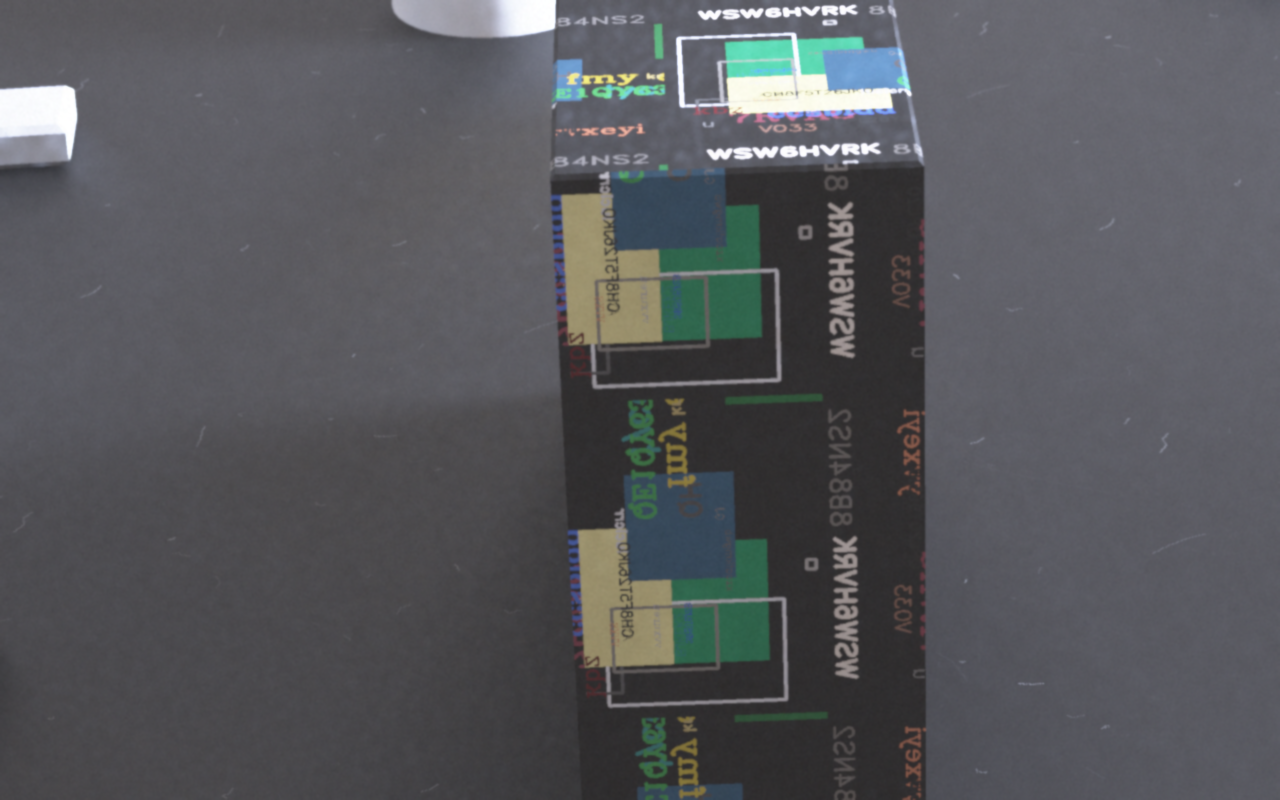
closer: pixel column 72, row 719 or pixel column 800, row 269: pixel column 800, row 269
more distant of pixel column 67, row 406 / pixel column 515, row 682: pixel column 67, row 406
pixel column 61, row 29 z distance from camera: 1.109 m
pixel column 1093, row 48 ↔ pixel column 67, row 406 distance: 0.328 m
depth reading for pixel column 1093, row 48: 1.067 m
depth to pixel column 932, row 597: 0.800 m
